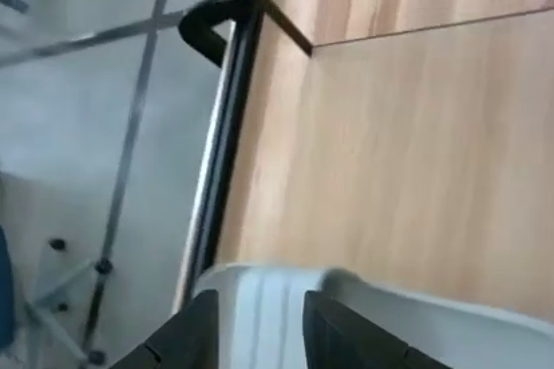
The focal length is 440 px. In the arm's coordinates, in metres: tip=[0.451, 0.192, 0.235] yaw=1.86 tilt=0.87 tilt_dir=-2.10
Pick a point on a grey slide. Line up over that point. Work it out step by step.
Grey slide: pixel (481, 345)
Where the gripper would land: (444, 330)
Offset right in the image ~ 0.016 m
Offset up in the image ~ -0.009 m
Image right, in the arm's axes = (cos(yaw), sin(yaw)) = (cos(1.86), sin(1.86)) = (-0.285, 0.958)
Image up, in the arm's axes = (-sin(yaw), cos(yaw)) = (-0.958, -0.285)
Move = offset right * image right + offset up * image up = 0.016 * (-0.285, 0.958) + (-0.009) * (-0.958, -0.285) = (0.004, 0.018) m
New position = tip + move = (0.451, 0.192) + (0.004, 0.018) = (0.455, 0.210) m
Distance to move = sqrt(0.004**2 + 0.018**2) = 0.018 m
Already lined up (within 0.02 m)? 0.018 < 0.02, so yes
